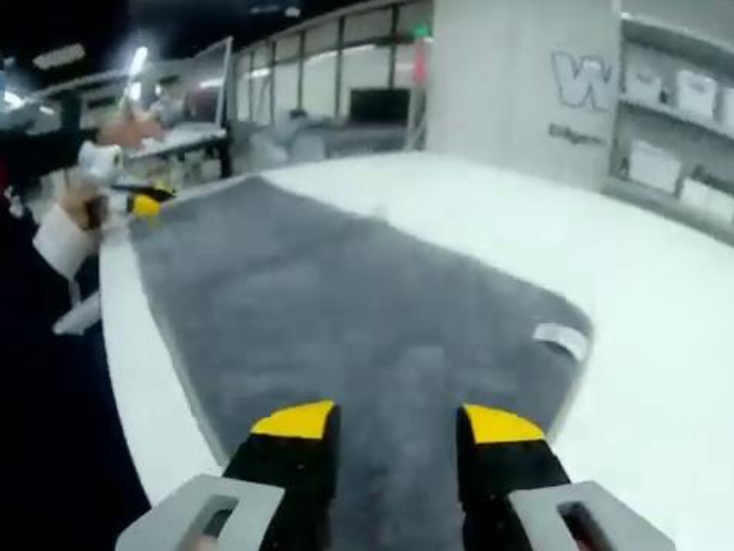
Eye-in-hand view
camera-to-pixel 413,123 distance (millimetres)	2772
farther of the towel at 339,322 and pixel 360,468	towel at 339,322
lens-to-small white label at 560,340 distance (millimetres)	250
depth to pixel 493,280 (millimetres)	342
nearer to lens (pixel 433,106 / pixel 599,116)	pixel 599,116
